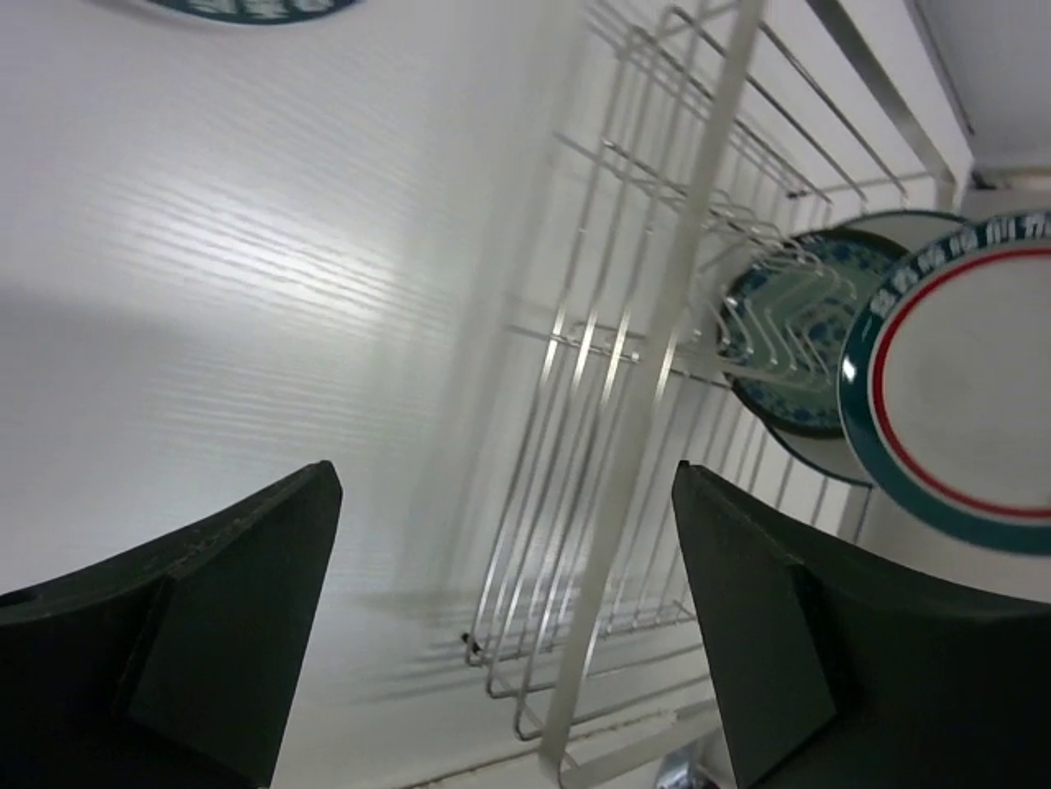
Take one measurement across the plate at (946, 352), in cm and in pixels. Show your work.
Real size ≈ 16.9 cm
Opposite edges: (944, 239), (944, 531)
Apparent size = 531 - 239 = 292 px
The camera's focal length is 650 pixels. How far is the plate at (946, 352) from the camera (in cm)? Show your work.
Distance from the camera = focal length × real size / apparent size = 650 × 16.9 / 292 = 37.6 cm
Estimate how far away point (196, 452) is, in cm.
25.8
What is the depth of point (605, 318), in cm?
41.0
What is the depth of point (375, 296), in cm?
30.0
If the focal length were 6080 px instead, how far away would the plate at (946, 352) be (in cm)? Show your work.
Distance from the camera = focal length × real size / apparent size = 6080 × 16.9 / 292 = 351.9 cm
